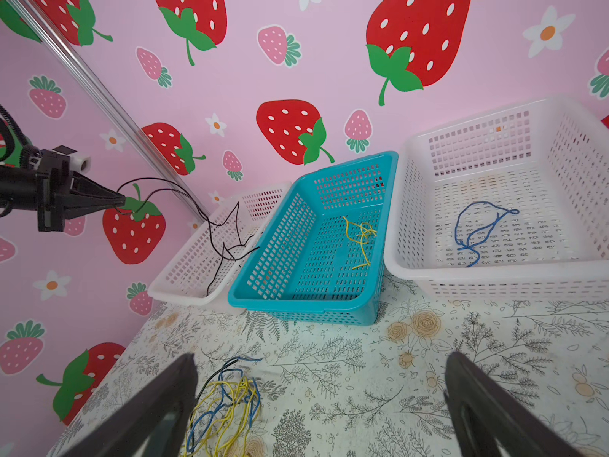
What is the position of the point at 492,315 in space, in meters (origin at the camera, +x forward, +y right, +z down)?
(0.313, 0.241, 0.104)

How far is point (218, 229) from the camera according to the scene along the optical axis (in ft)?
2.47

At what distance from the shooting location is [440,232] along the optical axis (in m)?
0.43

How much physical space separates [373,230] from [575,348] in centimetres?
29.6

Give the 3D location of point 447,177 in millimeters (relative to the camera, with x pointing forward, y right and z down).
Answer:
(517, 302, -101)

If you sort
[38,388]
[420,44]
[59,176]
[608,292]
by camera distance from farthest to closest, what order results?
[38,388], [420,44], [59,176], [608,292]

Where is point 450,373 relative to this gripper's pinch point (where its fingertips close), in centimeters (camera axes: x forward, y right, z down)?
(-0.7, 4.6, 0.0)

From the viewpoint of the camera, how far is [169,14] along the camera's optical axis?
574mm

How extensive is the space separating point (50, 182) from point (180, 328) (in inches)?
14.86

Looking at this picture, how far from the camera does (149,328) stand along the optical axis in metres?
0.70

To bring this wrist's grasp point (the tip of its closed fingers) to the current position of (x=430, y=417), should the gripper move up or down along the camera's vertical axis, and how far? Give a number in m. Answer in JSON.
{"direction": "down", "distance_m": 0.148}

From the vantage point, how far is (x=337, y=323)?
16.53 inches

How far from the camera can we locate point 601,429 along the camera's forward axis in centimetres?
21.1

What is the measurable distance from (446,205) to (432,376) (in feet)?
0.96

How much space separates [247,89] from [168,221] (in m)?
0.50

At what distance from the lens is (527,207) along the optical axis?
0.38 meters

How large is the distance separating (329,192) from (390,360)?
0.38m

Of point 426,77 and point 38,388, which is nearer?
point 426,77

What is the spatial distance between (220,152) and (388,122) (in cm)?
49.3

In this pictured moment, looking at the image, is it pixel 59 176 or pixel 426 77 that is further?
pixel 426 77

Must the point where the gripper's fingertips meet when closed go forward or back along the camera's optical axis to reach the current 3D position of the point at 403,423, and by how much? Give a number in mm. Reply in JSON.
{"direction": "forward", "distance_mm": 192}

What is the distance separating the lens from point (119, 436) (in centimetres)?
6.5

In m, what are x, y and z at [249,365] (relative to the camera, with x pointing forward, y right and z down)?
(0.457, -0.093, 0.221)

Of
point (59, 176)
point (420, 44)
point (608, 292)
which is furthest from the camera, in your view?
point (420, 44)

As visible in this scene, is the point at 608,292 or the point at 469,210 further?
the point at 469,210

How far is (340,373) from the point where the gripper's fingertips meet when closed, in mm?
308

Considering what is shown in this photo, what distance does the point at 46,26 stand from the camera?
2.210 ft
